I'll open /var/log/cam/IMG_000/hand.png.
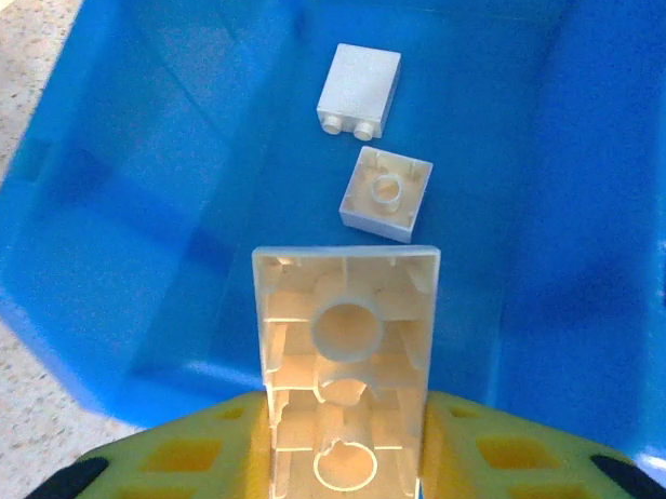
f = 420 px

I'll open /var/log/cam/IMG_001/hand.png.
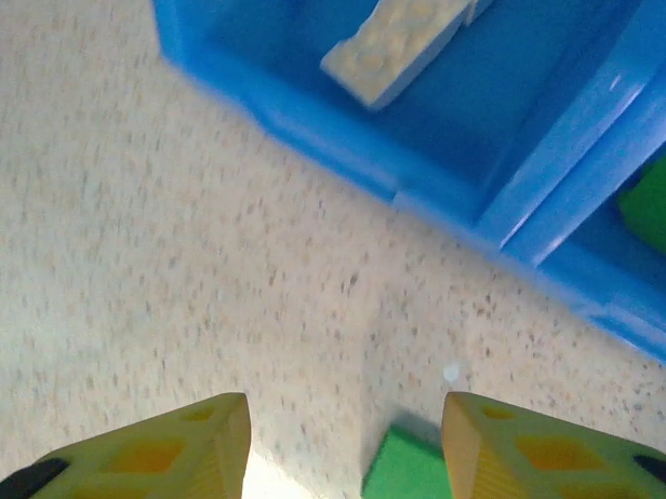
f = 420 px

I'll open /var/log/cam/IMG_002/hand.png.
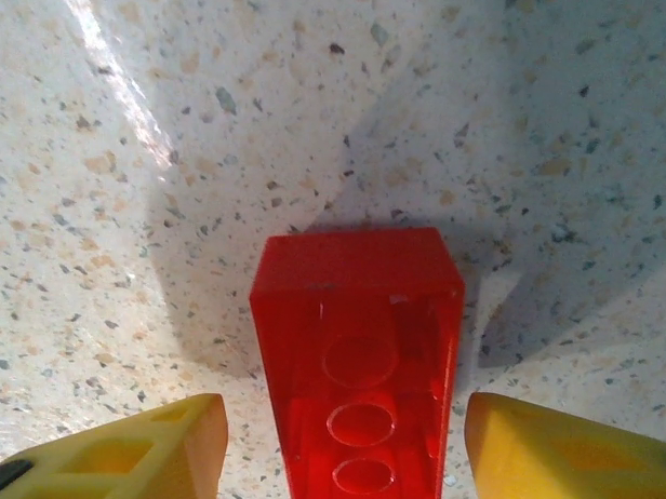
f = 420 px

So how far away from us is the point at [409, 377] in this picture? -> I'd say 2.9 inches.
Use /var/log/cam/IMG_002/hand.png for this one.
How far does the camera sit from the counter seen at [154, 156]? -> Close to 3.0 inches.
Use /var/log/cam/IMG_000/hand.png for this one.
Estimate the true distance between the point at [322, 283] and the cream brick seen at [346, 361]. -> It's about 0.6 inches.
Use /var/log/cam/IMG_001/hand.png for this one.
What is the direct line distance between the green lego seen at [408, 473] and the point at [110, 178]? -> It comes to 8.3 inches.
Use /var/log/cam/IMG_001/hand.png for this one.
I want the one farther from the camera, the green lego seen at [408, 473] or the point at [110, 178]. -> My answer is the point at [110, 178].
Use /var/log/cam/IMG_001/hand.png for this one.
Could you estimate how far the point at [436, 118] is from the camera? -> Roughly 8.1 inches from the viewpoint.
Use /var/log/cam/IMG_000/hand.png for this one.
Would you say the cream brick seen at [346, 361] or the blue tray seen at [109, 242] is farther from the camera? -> The blue tray is further.
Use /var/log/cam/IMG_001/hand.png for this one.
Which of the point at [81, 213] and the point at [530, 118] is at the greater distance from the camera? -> I think the point at [81, 213].
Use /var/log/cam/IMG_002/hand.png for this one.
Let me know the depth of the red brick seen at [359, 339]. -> 2.7 inches or so.
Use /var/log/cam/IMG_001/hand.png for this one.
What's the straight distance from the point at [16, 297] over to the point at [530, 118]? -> Around 10.8 inches.
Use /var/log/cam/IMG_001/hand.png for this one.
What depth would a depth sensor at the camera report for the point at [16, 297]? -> Roughly 9.1 inches.
